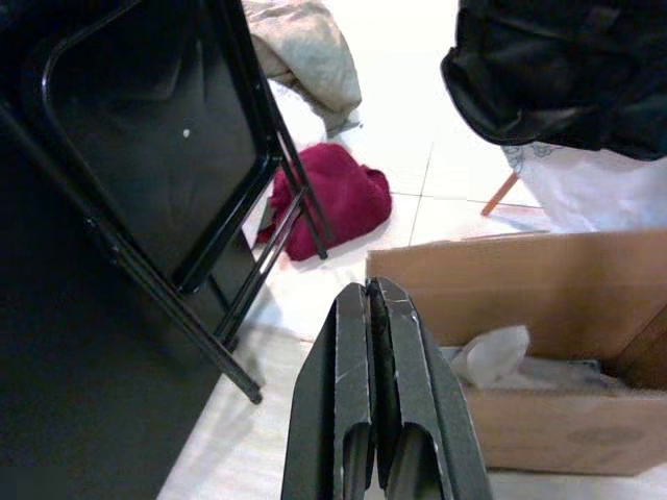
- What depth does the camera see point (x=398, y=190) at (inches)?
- That's 48.4 inches.
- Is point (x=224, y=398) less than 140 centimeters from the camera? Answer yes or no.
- Yes.
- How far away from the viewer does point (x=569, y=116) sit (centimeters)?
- 61.7 centimeters.
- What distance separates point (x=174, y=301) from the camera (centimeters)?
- Close to 59.4 centimeters.
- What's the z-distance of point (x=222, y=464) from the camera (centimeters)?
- Somewhere near 79.3 centimeters.
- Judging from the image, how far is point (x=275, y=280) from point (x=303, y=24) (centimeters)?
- Estimated: 75.1 centimeters.
